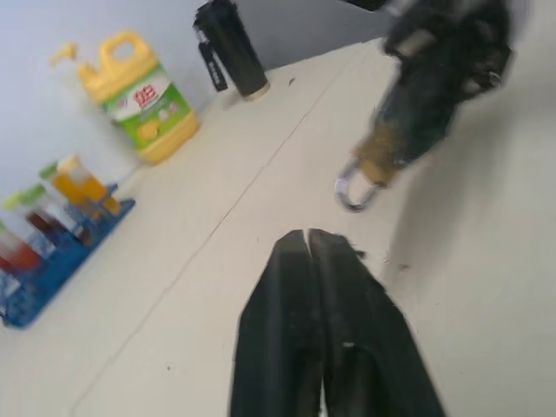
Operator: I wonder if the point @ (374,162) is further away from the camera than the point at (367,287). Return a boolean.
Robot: true
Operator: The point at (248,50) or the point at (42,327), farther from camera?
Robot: the point at (248,50)
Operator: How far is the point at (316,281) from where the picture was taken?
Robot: 7.2 cm
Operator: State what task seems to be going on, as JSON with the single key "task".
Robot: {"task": "manipulating an object on a light tabletop with a gripper"}
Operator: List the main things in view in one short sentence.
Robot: A yellow jug with a green label, a blue tray of bottles, a black cylindrical container, a blurry dark object with a metal loop, and dark gripper fingers are in view.
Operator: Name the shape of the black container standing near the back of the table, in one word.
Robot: Cylindrical
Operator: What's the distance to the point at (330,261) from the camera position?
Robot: 7.5 cm
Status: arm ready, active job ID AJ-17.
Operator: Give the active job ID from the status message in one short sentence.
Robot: The active job ID is AJ-17.
